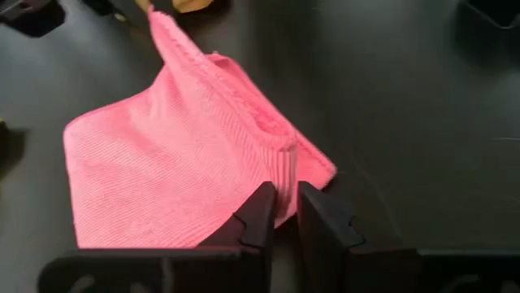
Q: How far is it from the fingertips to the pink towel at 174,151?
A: 8.6 centimeters
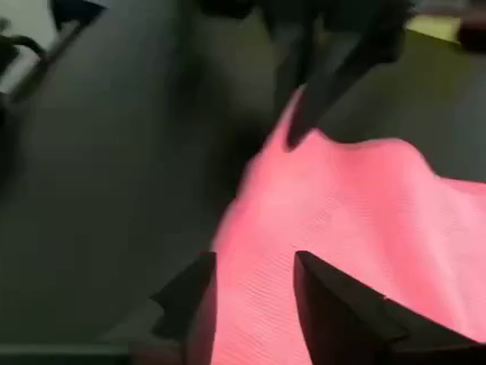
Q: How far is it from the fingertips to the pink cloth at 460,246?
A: 14.5 centimeters
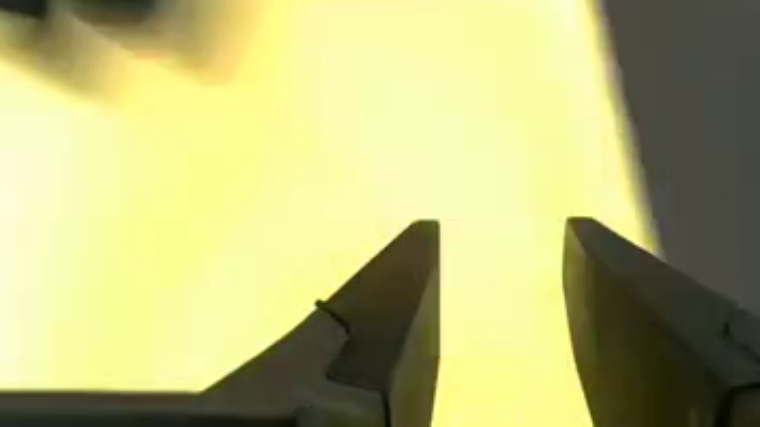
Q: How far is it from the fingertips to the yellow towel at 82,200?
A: 12.4 centimeters
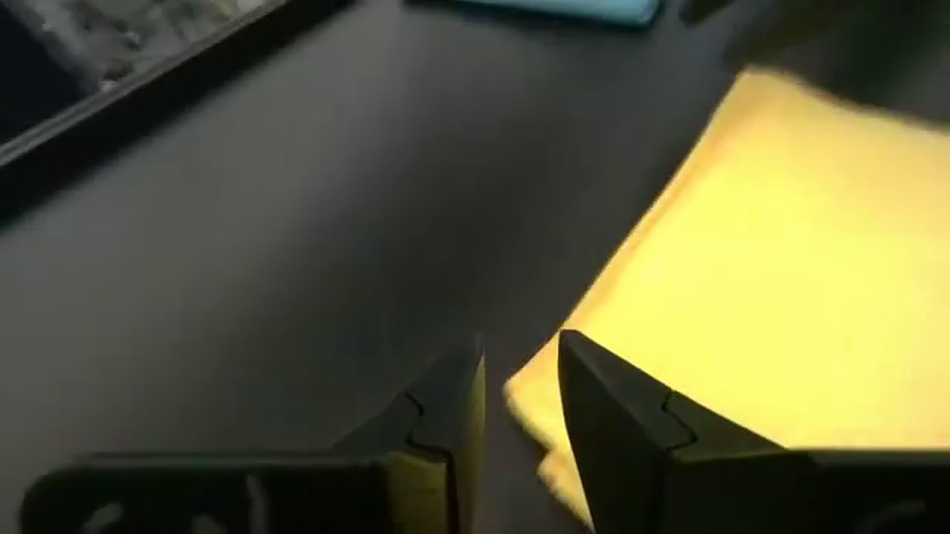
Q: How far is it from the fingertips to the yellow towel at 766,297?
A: 12.2 centimeters
